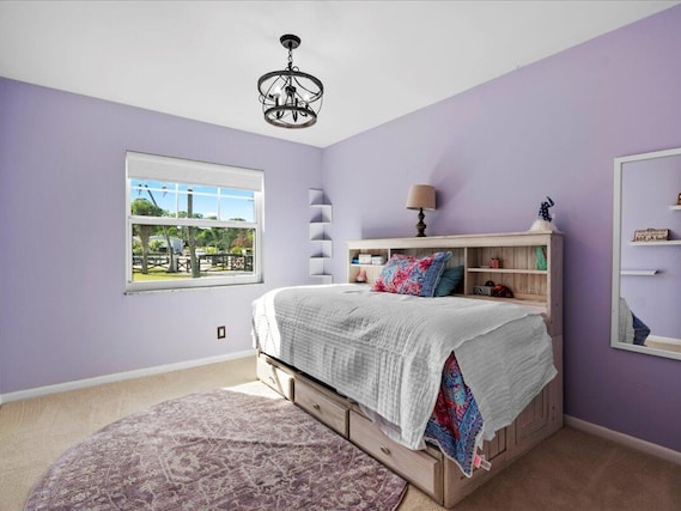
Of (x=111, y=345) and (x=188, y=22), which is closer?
(x=188, y=22)

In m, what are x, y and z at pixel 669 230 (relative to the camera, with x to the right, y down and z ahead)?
(1.81, -0.14, 2.11)

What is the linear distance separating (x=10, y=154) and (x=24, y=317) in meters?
1.24

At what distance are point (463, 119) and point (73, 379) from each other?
3.86 metres

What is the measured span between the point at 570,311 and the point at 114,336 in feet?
11.7

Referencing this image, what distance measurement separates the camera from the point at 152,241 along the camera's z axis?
3542 mm

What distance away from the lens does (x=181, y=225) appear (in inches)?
145

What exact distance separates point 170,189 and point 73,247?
3.23ft

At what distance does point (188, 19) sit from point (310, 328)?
1.97m

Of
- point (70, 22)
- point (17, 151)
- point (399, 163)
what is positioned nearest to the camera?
point (70, 22)

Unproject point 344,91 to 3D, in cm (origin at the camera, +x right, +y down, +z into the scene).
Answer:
(3, -134, 306)

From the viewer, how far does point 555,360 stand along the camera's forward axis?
240 cm

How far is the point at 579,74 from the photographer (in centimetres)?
242

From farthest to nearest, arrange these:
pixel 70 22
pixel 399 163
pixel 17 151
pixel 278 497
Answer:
1. pixel 399 163
2. pixel 17 151
3. pixel 70 22
4. pixel 278 497

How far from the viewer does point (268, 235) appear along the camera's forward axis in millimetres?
4182

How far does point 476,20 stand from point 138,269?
3322mm

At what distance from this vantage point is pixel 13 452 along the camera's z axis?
2.08 metres

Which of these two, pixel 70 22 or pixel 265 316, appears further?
pixel 265 316

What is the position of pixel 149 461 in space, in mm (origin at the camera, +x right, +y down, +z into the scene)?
(-1030, 1106, 1977)

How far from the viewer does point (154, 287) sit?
3517 mm

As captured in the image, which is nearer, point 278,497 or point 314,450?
point 278,497

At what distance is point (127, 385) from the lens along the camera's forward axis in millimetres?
3116

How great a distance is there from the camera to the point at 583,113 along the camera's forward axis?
94.8 inches
